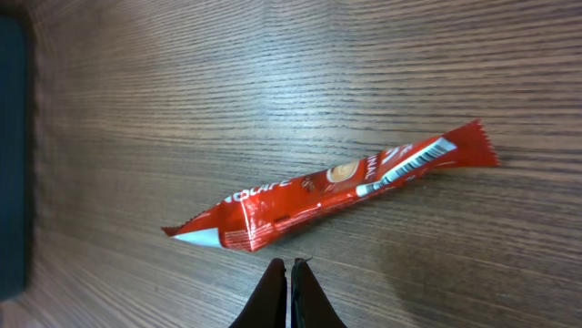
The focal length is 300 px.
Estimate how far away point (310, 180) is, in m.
0.128
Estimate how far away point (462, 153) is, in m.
0.095
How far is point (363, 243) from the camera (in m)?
0.129
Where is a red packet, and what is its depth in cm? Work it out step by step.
Position in the image: (265, 210)
Endpoints: (188, 241), (485, 136)
Size in the image = sqrt((485 - 188)^2 + (241 - 136)^2) = 315 px
Real size: about 13.7 cm
Distance = focal length * real size / size in the image = 300 * 13.7 / 315 = 13.0 cm
